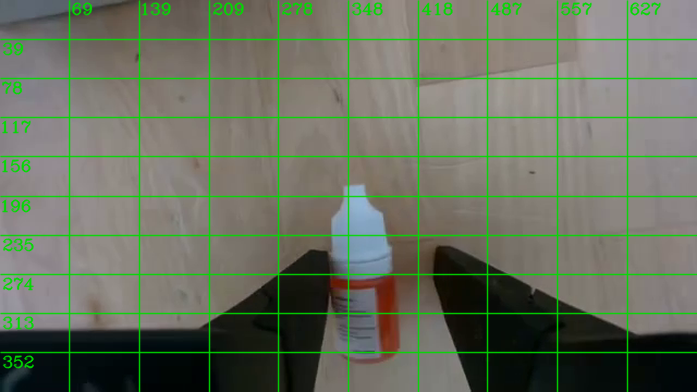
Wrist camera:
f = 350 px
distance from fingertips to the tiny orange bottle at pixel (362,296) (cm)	2.3
